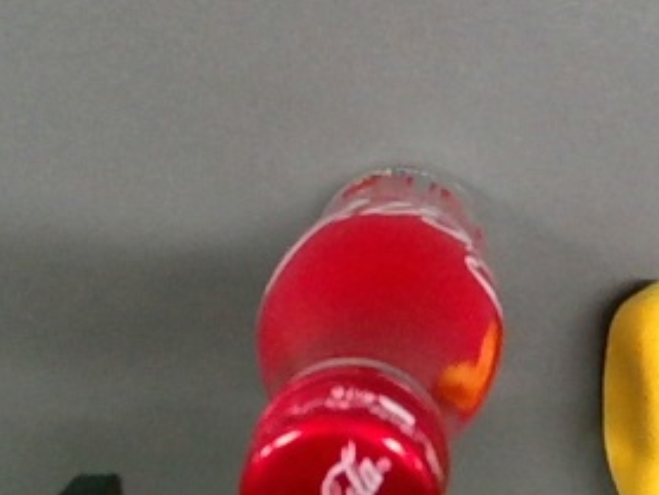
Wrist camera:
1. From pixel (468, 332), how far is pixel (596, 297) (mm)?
About 135 mm.
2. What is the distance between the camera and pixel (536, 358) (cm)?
I'd say 30.2 cm.
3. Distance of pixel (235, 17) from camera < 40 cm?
yes
